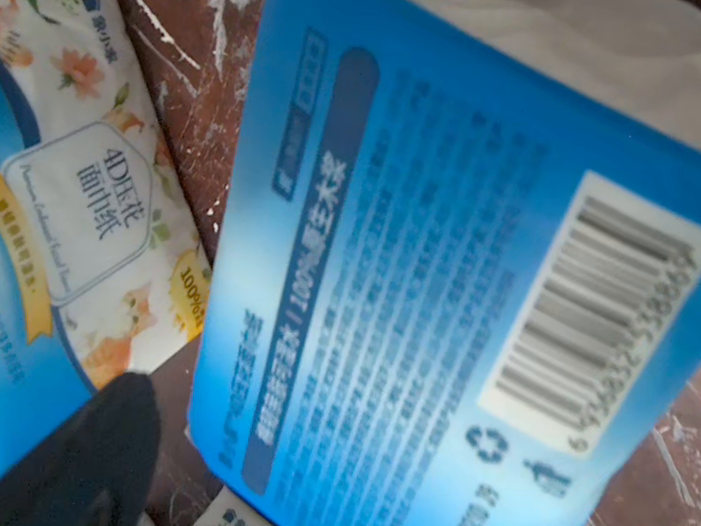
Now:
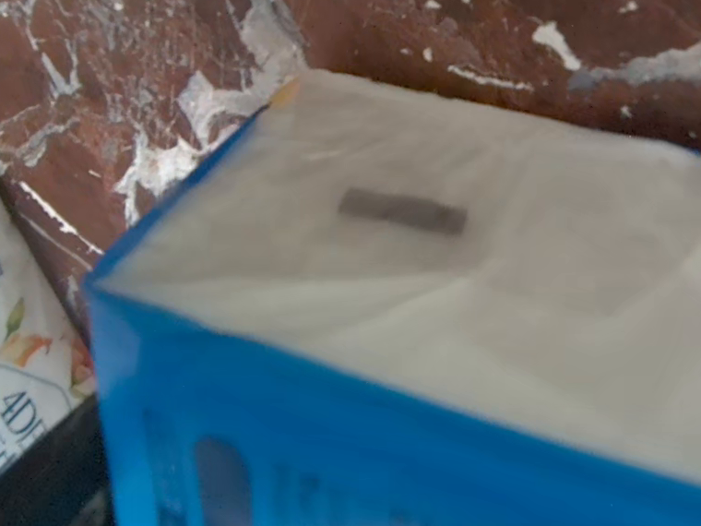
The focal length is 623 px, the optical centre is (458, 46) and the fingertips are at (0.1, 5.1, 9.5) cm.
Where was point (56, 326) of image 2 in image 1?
[148, 116]
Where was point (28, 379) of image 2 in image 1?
[125, 144]
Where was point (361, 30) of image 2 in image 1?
out of view
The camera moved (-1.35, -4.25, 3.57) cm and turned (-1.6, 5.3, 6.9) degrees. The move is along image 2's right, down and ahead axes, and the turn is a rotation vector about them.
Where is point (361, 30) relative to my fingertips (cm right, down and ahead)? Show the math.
In image 1: out of view, so can't triangulate
Estimated depth ~ 12.5 cm
Right of the camera = (x - centre x) * depth / focal length = (361 - 458) * 12.5 / 623 = -1.9 cm
Down from the camera = (y - centre y) * depth / focal length = (30 - 46) * 12.5 / 623 = -0.3 cm
From the fingertips = (right, down, depth) - fingertips = (-1.9, -0.3, 12.5) - (0.1, 5.1, 9.5) = (-2.0, -5.4, 3.0) cm
Would the fingertips close on that exact spot? no
